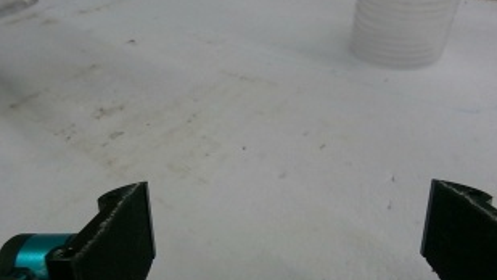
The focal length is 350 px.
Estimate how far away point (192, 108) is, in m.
0.231
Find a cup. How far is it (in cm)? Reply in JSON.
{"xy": [402, 20], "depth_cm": 23.2}
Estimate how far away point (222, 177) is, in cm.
18.4
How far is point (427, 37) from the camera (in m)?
0.236
